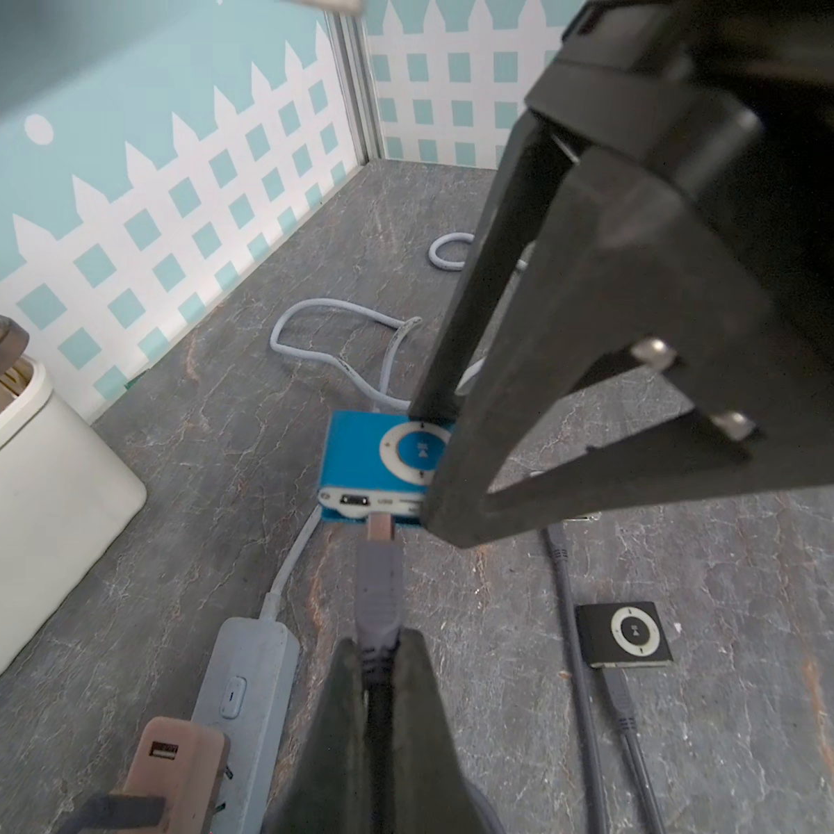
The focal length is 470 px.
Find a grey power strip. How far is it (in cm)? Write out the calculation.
Position in the image: (254, 655)
Opposite edges: (192, 715), (281, 735)
Size in pixels = sqrt((281 - 192)**2 + (735 - 715)**2) = 91 px
True size ~ 4.8 cm
Distance from the camera = focal length * true size / size in pixels = 470 * 4.8 / 91 = 24.8 cm
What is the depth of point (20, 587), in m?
0.298
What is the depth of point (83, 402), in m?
0.483
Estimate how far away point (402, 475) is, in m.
0.117
